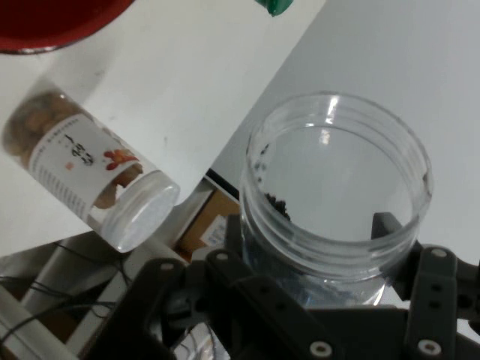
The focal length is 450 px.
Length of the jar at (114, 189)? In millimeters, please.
133 mm
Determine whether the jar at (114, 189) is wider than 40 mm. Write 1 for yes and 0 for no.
1
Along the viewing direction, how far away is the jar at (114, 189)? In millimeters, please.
310 mm
